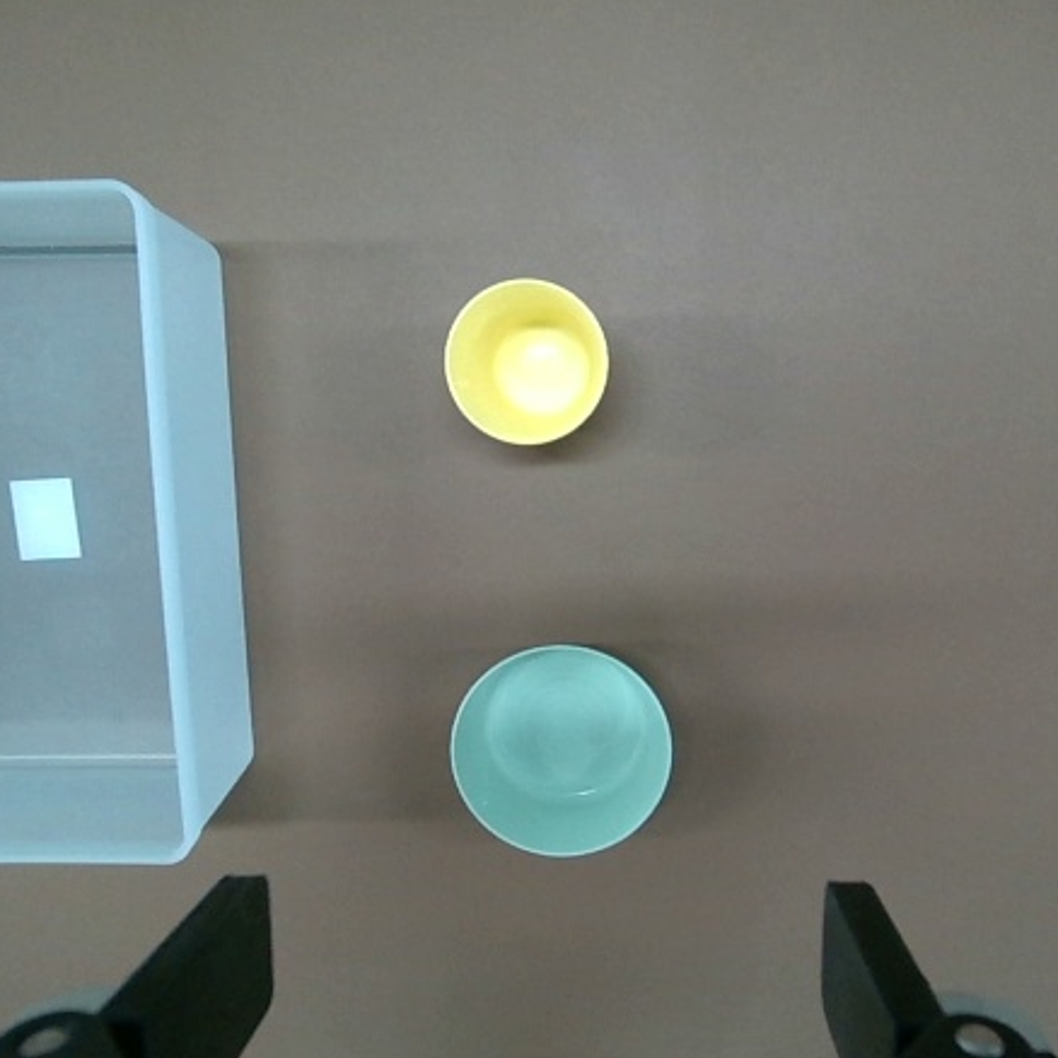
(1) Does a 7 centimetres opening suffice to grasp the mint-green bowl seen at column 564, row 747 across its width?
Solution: No.
